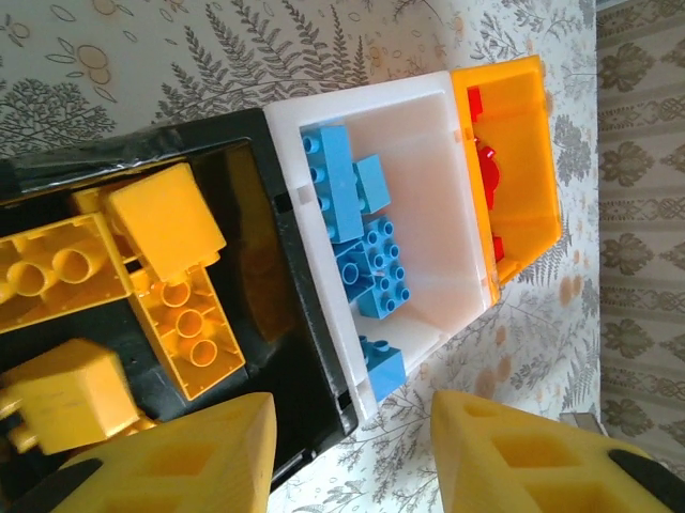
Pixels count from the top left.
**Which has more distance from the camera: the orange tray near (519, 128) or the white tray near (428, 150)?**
The orange tray.

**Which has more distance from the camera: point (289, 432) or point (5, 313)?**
Point (289, 432).

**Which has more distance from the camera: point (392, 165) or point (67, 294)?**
Point (392, 165).

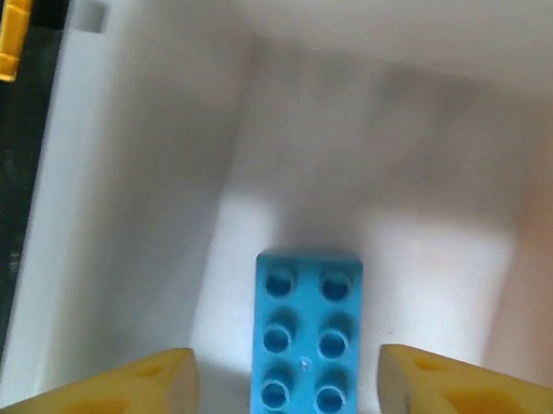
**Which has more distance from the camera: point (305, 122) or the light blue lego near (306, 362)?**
Point (305, 122).

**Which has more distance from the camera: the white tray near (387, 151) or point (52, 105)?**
The white tray near (387, 151).

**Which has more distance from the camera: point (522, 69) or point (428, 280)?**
Point (428, 280).

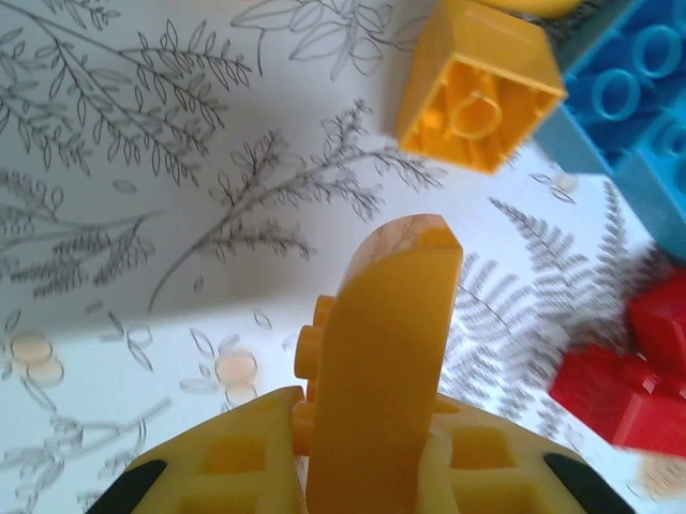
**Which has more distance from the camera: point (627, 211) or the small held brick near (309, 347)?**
Point (627, 211).

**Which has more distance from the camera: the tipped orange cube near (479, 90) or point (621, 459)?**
Point (621, 459).

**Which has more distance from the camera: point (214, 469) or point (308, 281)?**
Point (308, 281).

